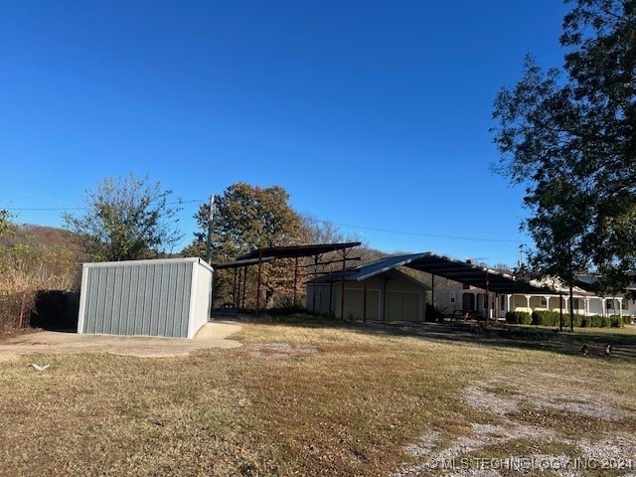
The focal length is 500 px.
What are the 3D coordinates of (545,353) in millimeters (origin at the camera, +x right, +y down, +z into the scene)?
(6840, 3458, 15039)

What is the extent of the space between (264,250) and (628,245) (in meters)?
15.2

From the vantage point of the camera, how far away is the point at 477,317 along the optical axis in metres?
33.4

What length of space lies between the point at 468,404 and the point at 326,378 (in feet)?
8.40

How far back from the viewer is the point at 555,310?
4238 centimetres

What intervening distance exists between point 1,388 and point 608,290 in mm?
17588

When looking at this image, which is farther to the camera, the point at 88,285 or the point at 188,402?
the point at 88,285

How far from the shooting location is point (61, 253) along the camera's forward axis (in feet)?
67.5

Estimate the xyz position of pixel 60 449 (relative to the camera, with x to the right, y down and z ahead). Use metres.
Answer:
(-2.43, 1.99, 4.71)

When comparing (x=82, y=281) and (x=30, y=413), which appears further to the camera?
(x=82, y=281)

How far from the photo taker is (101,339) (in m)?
14.0

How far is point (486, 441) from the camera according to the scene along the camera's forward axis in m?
5.42

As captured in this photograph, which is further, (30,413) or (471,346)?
(471,346)

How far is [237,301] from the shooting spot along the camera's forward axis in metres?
35.3

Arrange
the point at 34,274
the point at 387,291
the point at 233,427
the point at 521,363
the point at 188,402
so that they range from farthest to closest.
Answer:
1. the point at 387,291
2. the point at 34,274
3. the point at 521,363
4. the point at 188,402
5. the point at 233,427

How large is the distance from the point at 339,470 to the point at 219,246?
32554 millimetres

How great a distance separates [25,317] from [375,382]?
1248cm

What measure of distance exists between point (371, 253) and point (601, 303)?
89.9ft

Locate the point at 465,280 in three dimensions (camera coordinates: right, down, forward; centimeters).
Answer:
(963, 275, 3256)

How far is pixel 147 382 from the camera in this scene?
7879mm

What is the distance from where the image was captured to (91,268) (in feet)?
51.9

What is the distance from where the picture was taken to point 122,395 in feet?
22.8

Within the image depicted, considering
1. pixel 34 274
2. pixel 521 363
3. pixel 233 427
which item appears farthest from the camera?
pixel 34 274
